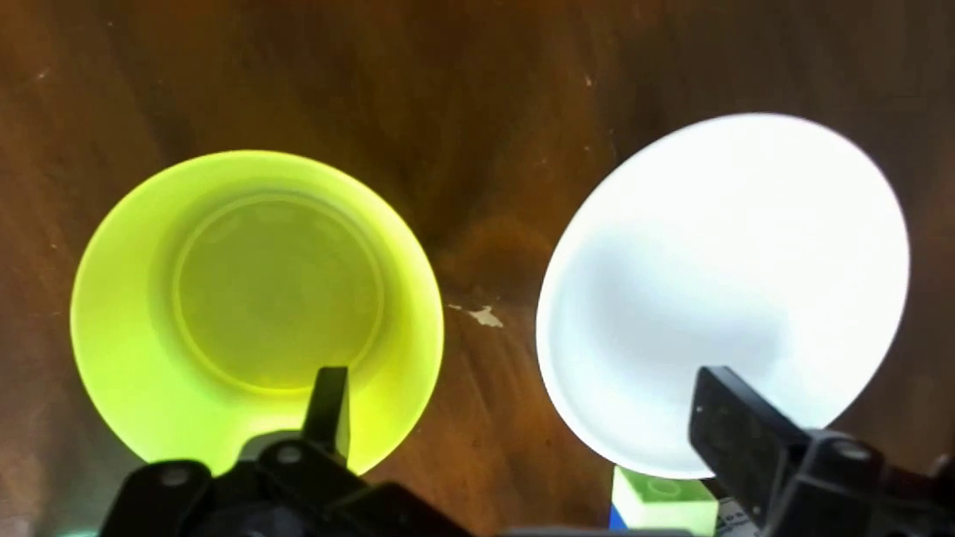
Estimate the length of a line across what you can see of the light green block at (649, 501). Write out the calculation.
True size ≈ 4.3 cm
Edges: (612, 495), (717, 513)
Size in pixels = √((717 - 612)² + (513 - 495)²) = 107 px
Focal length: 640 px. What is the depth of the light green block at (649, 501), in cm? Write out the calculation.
Depth = focal length × true size / size in pixels = 640 × 4.3 / 107 = 25.7 cm
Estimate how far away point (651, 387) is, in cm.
26.2
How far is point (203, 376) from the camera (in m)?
0.255
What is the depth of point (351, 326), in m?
0.257
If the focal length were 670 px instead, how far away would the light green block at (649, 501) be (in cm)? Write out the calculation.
Depth = focal length × true size / size in pixels = 670 × 4.3 / 107 = 26.9 cm
